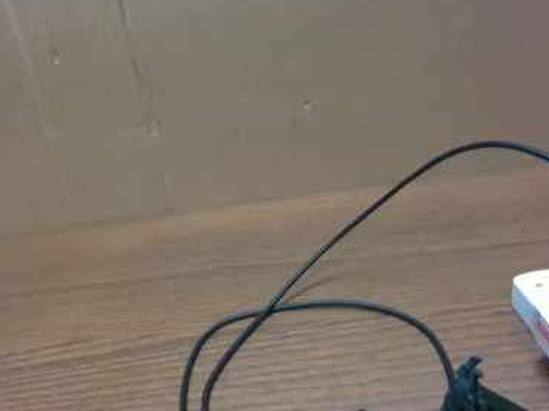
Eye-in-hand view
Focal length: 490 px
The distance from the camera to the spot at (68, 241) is 0.614 metres.
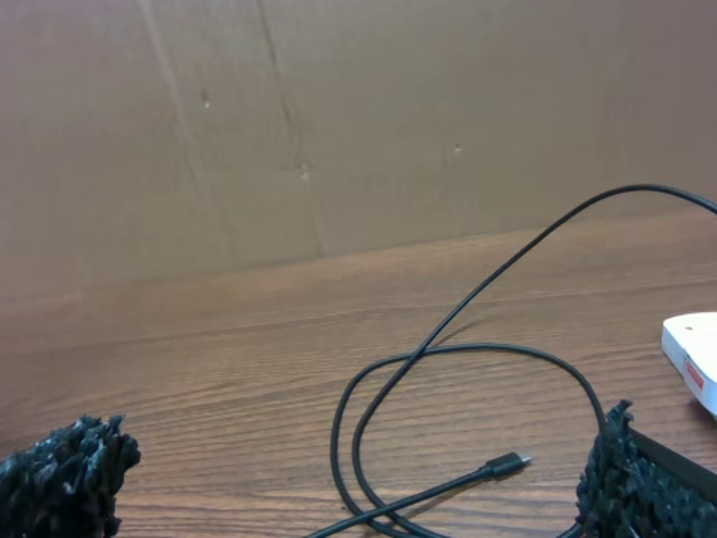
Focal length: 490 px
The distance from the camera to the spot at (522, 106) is 0.544 metres.
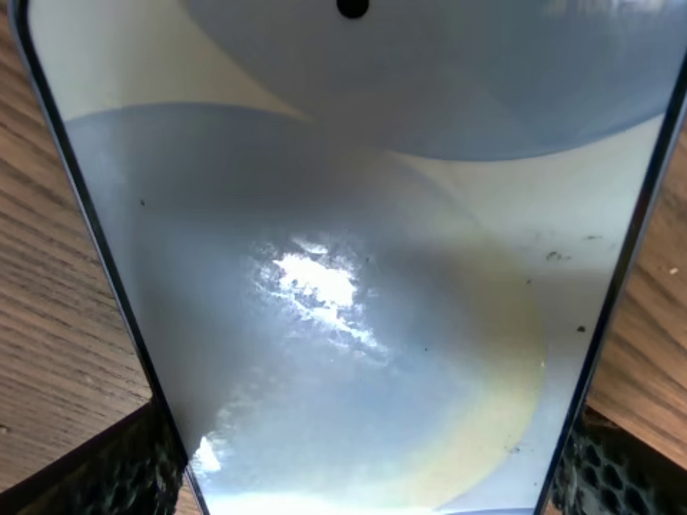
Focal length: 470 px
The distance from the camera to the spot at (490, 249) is 0.063 metres.
